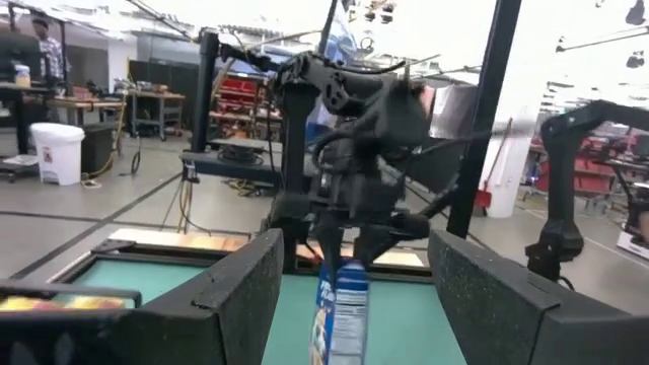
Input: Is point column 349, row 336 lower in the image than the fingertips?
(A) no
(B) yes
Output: B
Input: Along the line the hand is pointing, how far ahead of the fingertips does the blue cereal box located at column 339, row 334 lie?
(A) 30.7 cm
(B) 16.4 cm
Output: B
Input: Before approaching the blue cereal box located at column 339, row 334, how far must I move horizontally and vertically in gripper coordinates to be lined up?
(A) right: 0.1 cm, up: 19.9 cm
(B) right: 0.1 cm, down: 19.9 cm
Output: B
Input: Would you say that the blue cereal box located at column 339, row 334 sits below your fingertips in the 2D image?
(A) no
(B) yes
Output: B
